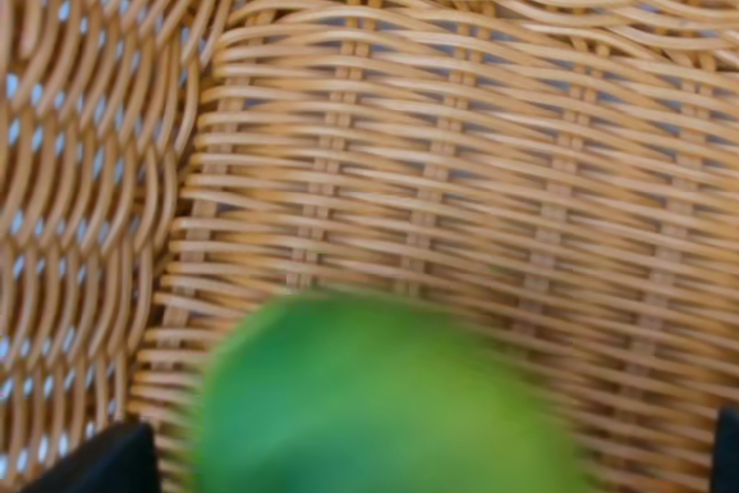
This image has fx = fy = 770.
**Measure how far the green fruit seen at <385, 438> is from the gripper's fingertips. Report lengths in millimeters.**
18 mm

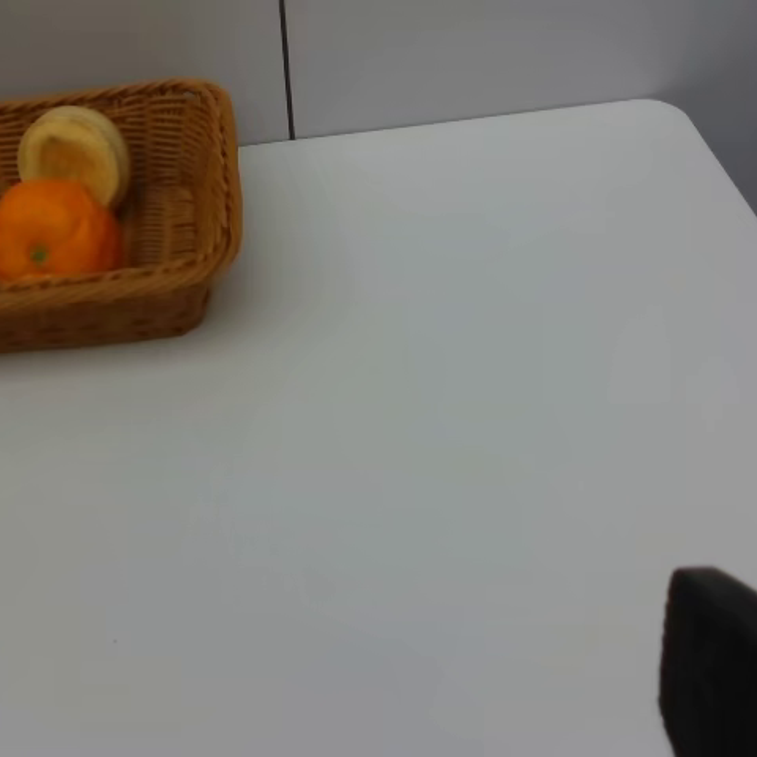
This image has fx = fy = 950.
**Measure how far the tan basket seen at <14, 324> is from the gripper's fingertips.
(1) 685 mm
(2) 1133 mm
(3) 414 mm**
3

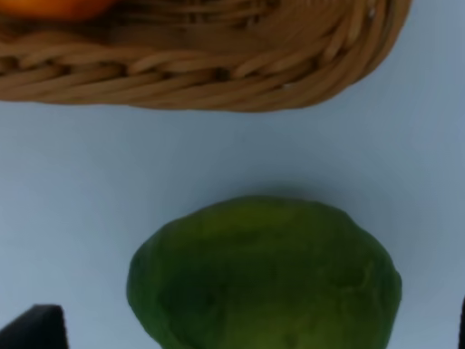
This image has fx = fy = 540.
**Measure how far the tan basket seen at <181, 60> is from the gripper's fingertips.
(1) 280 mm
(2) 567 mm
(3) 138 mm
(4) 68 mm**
4

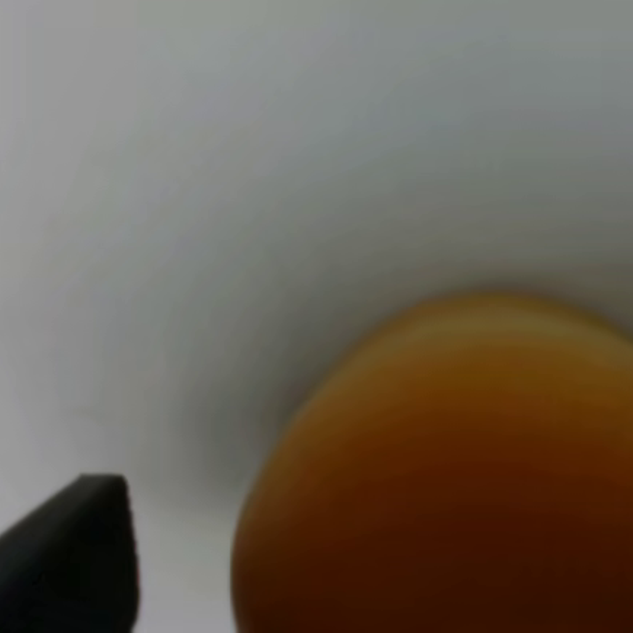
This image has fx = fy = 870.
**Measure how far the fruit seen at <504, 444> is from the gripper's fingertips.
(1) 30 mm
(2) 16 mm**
1

